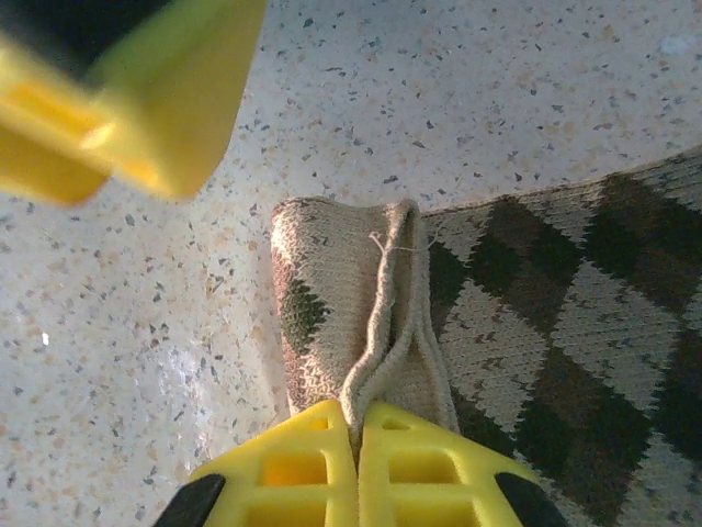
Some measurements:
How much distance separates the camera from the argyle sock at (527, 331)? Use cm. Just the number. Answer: 10.0
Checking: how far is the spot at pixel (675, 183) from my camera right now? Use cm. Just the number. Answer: 10.8
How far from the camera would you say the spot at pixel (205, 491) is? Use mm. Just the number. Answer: 59
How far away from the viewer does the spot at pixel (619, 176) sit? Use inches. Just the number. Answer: 4.4
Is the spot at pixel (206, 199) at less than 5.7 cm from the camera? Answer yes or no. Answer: No
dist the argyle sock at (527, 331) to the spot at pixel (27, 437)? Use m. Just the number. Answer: 0.133
